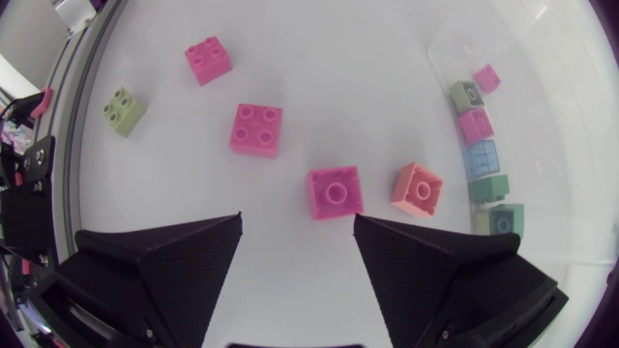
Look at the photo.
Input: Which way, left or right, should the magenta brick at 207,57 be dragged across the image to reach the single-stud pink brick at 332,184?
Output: Right.
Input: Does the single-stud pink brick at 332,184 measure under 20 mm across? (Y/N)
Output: N.
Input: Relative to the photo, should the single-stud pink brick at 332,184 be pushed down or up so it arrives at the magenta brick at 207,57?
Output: Up.
